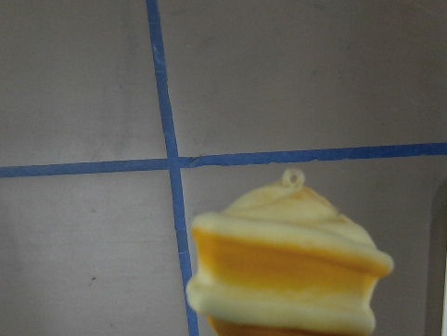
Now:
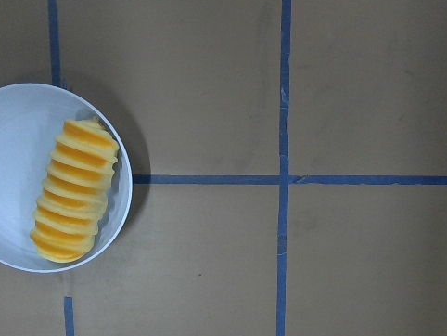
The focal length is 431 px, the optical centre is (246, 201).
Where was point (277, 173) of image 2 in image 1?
[164, 155]
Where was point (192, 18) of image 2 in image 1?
out of view
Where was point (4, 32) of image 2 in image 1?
out of view
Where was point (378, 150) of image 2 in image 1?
[289, 118]
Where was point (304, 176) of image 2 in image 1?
[198, 157]
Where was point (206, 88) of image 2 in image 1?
[60, 54]
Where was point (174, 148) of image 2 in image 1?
[37, 133]
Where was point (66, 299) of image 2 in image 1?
out of view
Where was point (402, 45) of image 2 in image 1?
out of view
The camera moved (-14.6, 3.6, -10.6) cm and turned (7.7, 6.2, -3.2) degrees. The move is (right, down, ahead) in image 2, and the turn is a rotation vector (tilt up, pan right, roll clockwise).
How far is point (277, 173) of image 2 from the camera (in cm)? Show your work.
Match in image 1: (164, 155)
Lens distortion: small
Without the rotation = (164, 155) rotated by (-7.7, -6.2, 3.2) degrees = (116, 207)
Parallax in x = 116 - 277 = -161 px
Pixels from centre = 116 - 246 = -130 px
Depth = (focal length · move right - pixels from centre · move ahead) / parallax = (431 · (-14.6) - (-130) · (-10.6)) / (-161) = (-6292.6 - 1378) / (-161) = -7670.6 / (-161) = 47.6 cm
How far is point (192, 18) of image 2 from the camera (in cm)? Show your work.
Match in image 1: out of view, so can't triangulate
Estimated depth ≈ 44.9 cm
